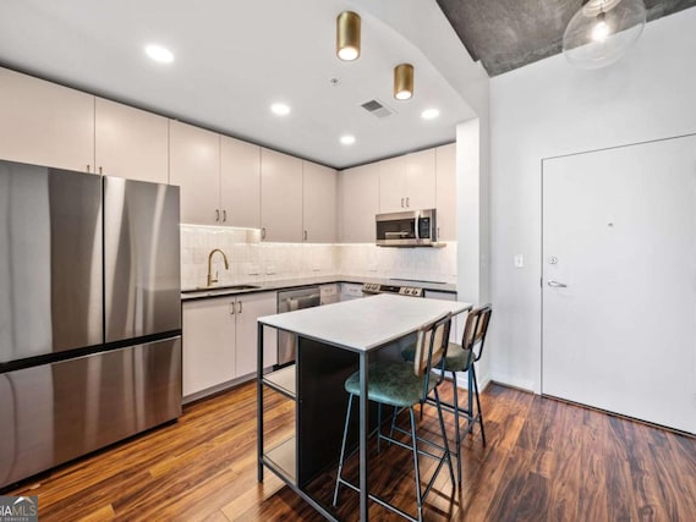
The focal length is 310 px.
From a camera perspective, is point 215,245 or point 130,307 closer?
point 130,307

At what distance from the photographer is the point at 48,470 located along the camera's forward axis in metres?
1.85

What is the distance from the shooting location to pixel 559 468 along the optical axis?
6.03 ft

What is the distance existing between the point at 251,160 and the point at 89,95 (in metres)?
1.37

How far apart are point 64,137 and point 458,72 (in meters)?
2.84

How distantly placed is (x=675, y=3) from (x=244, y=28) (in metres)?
2.84

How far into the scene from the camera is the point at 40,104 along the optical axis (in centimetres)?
207

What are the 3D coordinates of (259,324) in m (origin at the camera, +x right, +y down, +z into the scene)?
(-0.48, 0.35, 1.70)

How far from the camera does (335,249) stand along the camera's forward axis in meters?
4.90

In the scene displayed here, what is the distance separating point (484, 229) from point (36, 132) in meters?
3.47

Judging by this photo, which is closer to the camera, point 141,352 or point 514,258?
point 141,352

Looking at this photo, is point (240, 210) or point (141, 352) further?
point (240, 210)

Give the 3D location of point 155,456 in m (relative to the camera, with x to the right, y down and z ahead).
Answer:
(-1.23, 1.25, 2.00)

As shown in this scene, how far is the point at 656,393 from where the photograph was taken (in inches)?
89.5

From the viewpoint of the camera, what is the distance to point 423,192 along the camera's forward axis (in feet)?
11.7

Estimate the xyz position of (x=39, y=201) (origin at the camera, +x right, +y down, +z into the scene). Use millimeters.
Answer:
(-1745, -340, 1781)

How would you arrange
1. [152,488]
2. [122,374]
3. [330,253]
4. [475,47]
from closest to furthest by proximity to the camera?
[152,488]
[122,374]
[475,47]
[330,253]

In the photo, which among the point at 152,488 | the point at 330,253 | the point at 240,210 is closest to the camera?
the point at 152,488

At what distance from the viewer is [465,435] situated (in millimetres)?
2187

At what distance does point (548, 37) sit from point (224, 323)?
11.7 feet

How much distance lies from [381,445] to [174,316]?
1764 millimetres

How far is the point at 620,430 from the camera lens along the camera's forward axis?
7.31ft

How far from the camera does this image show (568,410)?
253 cm
